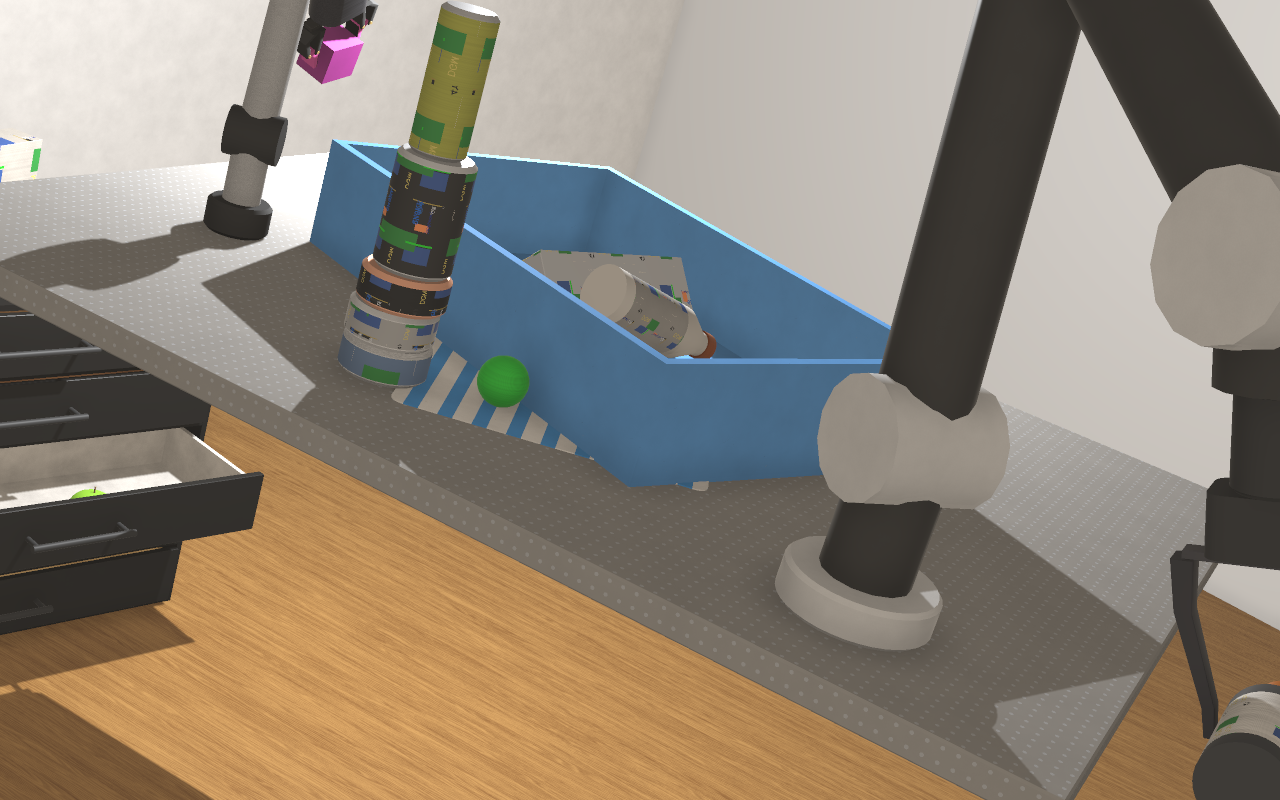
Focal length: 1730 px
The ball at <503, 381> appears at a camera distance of 1.6 m.
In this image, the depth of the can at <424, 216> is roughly 1.5 m.
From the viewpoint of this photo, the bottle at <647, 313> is 1.7 m away.
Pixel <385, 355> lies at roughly 1.6 m from the camera.
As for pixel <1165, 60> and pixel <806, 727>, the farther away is pixel <806, 727>.
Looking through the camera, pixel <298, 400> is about 1.5 m away.
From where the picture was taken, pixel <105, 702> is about 2.7 m away.
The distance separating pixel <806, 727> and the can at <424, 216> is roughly 1.9 m.
